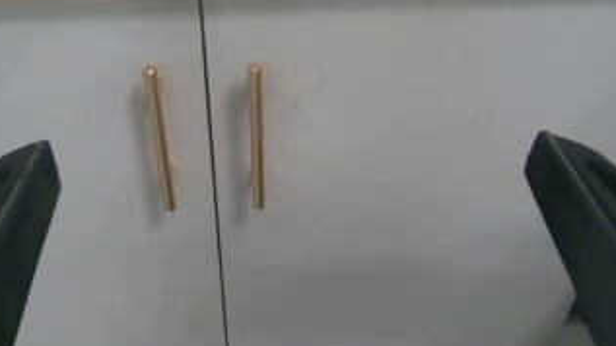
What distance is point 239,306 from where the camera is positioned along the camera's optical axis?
688 millimetres

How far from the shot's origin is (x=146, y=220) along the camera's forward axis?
0.586 metres

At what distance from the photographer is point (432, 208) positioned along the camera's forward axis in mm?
627

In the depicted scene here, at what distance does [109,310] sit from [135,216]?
0.146 m

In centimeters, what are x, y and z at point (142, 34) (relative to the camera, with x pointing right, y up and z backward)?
(-12.3, 10.3, -46.0)

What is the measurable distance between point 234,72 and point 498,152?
0.254 meters

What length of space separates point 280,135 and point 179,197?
113 millimetres

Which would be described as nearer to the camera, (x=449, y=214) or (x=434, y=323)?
(x=449, y=214)

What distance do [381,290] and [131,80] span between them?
14.37 inches

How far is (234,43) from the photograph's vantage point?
476 mm

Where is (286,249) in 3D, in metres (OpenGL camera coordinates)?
(-0.023, -0.077, -0.639)

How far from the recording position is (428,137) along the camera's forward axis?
0.566 m

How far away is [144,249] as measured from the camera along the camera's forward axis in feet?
2.007

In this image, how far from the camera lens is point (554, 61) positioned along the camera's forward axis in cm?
53.0

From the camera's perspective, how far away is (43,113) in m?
0.494

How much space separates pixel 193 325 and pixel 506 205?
0.355 meters

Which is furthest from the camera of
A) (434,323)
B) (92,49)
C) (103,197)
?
(434,323)

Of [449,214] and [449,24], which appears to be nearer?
[449,24]

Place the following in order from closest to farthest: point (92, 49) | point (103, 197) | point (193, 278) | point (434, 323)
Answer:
point (92, 49) < point (103, 197) < point (193, 278) < point (434, 323)

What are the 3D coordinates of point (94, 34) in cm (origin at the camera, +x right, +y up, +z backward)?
(-15.8, 10.2, -45.5)

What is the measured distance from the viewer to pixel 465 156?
58.8cm

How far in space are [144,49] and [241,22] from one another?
2.99 inches

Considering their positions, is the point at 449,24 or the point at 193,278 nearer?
the point at 449,24
